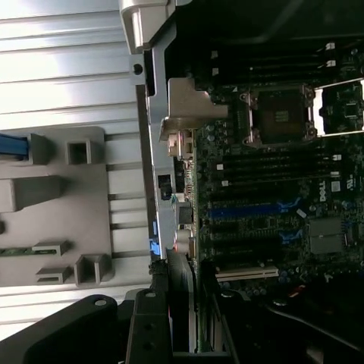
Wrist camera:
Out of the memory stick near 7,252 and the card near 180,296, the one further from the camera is the memory stick.
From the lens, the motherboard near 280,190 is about 15.4 inches away.
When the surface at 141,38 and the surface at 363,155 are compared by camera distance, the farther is the surface at 363,155.
